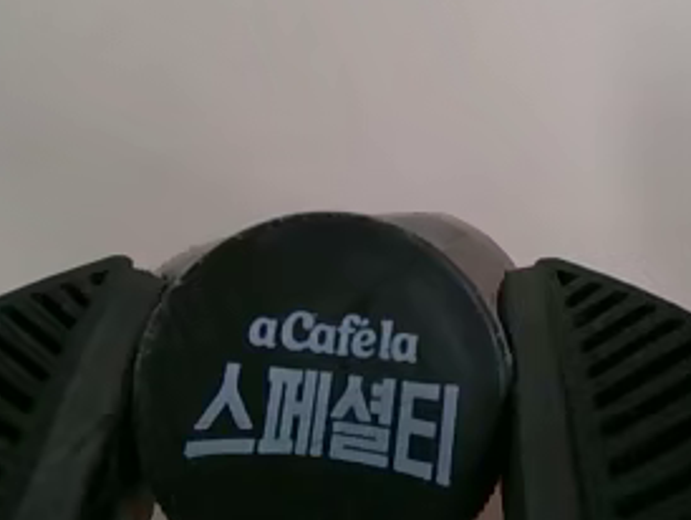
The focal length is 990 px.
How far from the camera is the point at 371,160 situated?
284 millimetres

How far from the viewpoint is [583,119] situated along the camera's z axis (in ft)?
0.934

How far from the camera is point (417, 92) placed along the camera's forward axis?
0.289 metres

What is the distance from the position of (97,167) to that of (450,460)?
209 mm

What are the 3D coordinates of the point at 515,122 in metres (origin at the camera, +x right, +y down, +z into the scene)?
(0.050, -0.041, 0.285)

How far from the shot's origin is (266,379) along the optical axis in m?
0.102

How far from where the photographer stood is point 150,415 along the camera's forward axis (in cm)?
10.3

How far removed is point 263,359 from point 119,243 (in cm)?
18.6

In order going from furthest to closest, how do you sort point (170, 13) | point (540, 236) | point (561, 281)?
point (170, 13), point (540, 236), point (561, 281)

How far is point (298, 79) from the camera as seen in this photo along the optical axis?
0.292 m

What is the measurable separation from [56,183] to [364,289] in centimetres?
20.1

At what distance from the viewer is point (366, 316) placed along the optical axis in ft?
0.341

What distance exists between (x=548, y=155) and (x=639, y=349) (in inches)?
7.24

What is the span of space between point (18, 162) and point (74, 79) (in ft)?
0.097

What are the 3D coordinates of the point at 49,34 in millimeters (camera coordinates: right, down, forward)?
(-89, -69, 299)

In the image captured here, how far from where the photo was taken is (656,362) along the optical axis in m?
0.101

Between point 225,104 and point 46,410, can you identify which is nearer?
point 46,410

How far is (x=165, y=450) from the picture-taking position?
10.1 centimetres

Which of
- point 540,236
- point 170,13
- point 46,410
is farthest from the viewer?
point 170,13

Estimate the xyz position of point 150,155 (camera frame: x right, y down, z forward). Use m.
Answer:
(-0.056, -0.031, 0.287)

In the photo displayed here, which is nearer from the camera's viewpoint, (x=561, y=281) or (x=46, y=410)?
(x=46, y=410)

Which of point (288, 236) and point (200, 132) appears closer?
point (288, 236)

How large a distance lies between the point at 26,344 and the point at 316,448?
0.109ft
